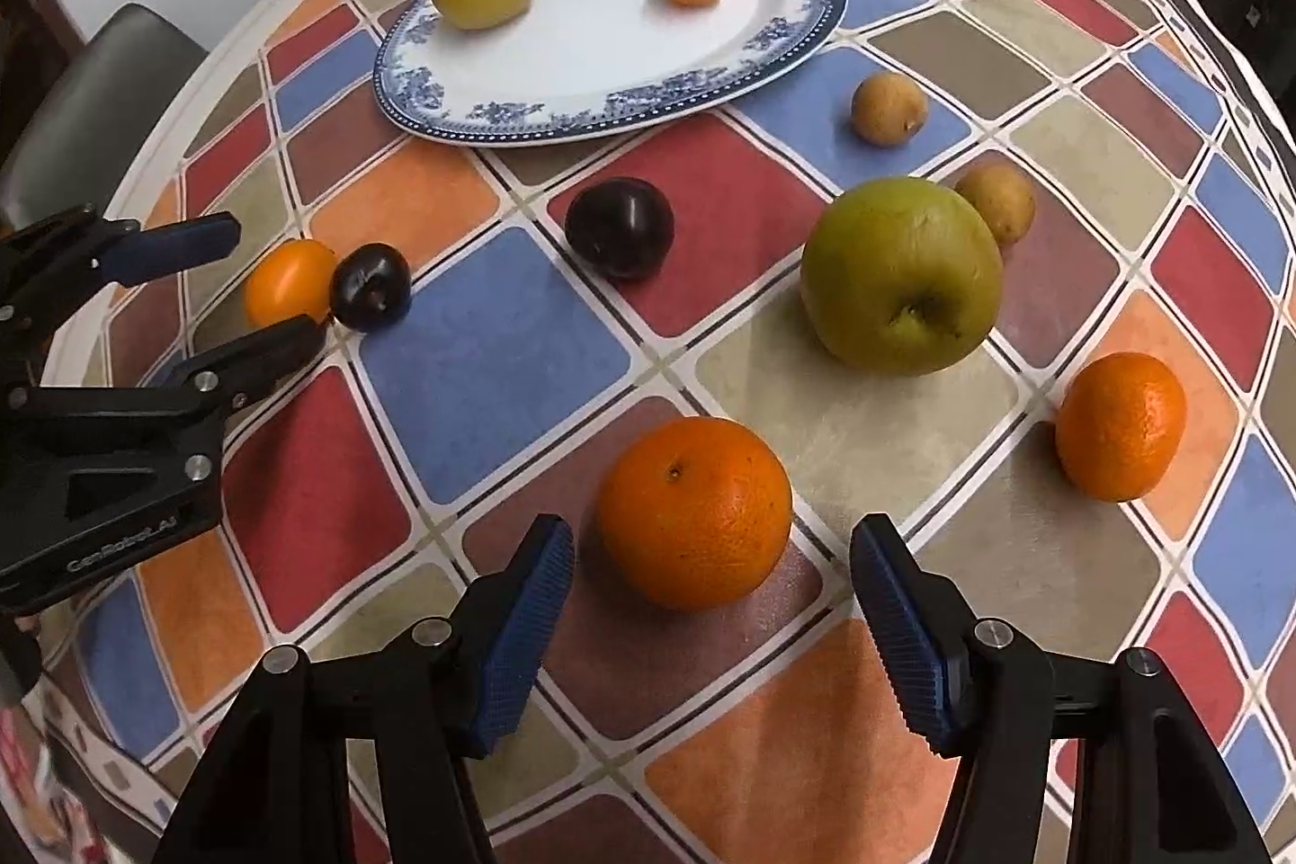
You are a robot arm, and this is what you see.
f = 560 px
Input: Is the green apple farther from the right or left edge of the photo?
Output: Left.
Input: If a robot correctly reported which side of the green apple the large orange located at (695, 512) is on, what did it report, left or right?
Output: Left.
